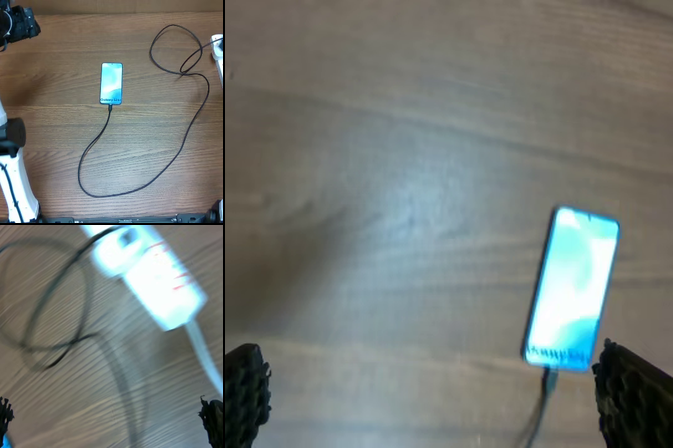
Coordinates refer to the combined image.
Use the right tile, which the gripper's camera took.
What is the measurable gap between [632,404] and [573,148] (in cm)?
36.4

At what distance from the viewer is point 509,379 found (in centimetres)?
40.7

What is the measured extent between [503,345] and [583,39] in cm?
31.6

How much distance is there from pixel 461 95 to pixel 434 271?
166 millimetres

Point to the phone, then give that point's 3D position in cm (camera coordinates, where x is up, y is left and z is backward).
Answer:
(573, 289), at (-6.5, -12.4, -41.3)

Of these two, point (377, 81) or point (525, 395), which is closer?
point (377, 81)

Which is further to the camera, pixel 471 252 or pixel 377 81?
pixel 471 252

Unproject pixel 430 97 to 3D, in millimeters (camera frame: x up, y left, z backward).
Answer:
(116, 17, -370)

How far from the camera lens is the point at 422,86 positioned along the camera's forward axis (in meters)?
0.367

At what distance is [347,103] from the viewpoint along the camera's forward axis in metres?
0.348

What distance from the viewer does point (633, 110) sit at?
435 millimetres

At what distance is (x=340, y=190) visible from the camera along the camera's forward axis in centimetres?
35.0

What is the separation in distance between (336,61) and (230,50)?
0.281ft

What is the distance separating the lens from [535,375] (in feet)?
1.361

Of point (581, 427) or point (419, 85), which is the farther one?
point (581, 427)

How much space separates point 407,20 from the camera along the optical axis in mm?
361

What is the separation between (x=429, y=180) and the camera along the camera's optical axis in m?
0.373

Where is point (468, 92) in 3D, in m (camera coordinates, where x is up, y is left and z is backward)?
(0.123, -0.017, -0.381)
